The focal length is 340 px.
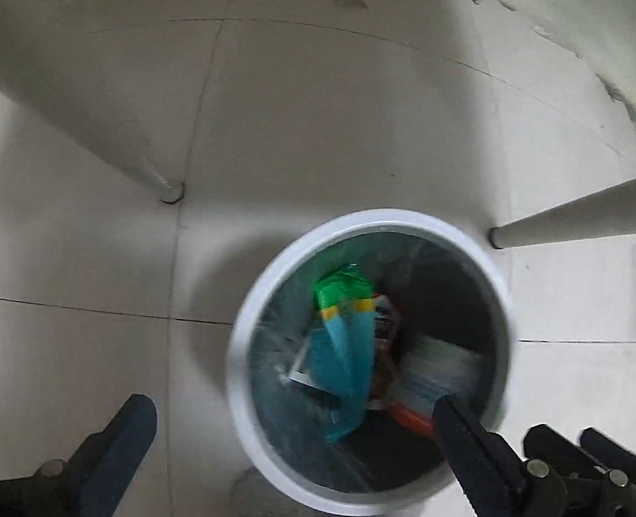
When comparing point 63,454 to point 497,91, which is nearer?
point 63,454

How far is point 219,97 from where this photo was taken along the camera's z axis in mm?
502

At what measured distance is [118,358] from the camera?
17.53 inches

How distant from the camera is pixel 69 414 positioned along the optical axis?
0.419m

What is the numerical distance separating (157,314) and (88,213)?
0.697 ft

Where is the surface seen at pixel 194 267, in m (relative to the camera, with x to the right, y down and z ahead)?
(-0.182, 0.011, 0.474)

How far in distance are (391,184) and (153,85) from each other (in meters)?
0.449

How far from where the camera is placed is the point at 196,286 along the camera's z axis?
0.472 metres

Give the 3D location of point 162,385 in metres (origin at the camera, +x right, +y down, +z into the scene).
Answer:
(-0.238, 0.190, 0.445)

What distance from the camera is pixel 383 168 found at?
1.717ft

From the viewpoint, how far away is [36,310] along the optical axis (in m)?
0.428

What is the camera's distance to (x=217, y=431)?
1.479 feet

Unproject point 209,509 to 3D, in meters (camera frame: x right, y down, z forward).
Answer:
(-0.181, 0.424, 0.430)

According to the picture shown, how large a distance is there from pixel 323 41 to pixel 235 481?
789 mm

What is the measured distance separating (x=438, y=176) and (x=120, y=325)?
574 mm

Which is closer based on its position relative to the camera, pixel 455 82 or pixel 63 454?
pixel 63 454

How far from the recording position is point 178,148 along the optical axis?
19.09 inches

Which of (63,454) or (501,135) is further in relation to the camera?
(501,135)

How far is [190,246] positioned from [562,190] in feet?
2.408

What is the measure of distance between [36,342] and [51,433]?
17.6 cm

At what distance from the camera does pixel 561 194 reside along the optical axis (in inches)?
22.32
